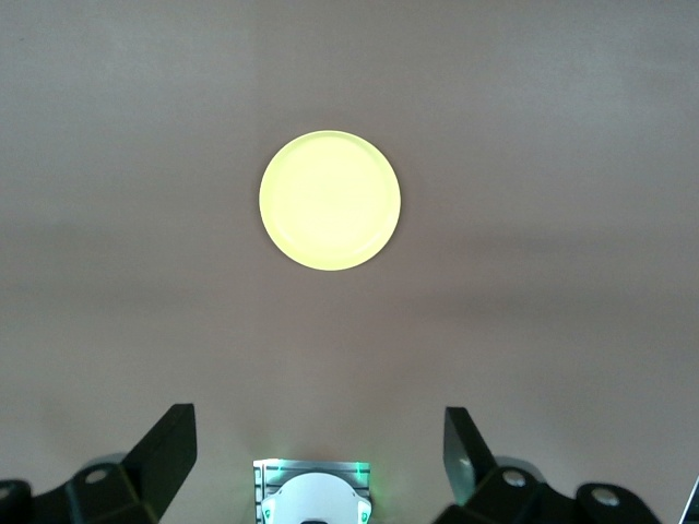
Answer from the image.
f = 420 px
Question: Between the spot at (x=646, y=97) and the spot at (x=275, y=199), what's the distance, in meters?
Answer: 0.493 m.

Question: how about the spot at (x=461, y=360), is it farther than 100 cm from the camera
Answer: Nope.

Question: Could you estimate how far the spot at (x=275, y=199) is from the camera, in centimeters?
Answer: 56.0 cm.

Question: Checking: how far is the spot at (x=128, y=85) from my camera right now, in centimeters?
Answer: 52.3 cm.

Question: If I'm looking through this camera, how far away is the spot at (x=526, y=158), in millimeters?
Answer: 555 mm.

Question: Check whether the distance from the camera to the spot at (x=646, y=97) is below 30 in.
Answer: Yep.

